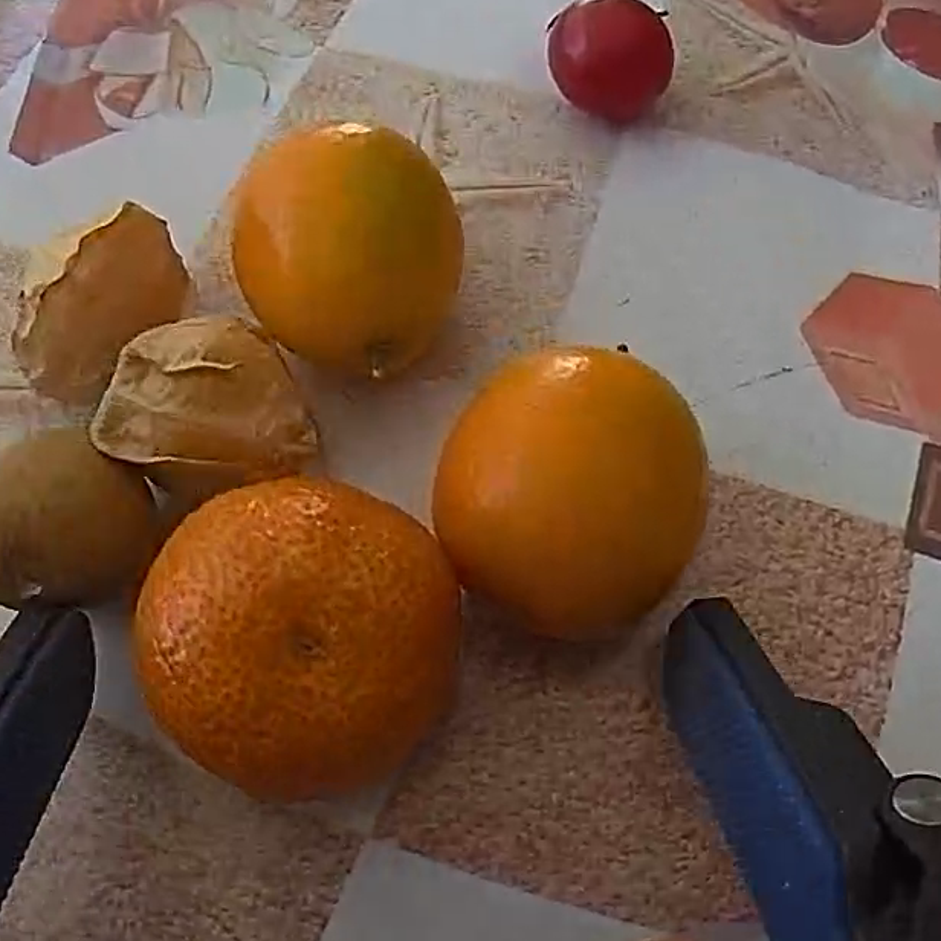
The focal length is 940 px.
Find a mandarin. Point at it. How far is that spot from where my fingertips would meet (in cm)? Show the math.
Where the fingertips would meet: at (385, 620), depth: about 12.9 cm
Mandarin: at (300, 639), depth: about 9.3 cm
Ahead = object depth - fingertip depth = 9.3 - 12.9 = -3.6 cm
Right of the fingertips: about -0.9 cm
Down from the fingertips: about -0.8 cm
Distance = sqrt(ahead^2 + right^2 + down^2) = sqrt((-3.6)^2 + (-0.9)^2 + (-0.8)^2) = 3.8 cm
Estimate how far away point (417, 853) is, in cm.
10.7
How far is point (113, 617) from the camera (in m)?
0.125
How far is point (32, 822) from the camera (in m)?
0.092
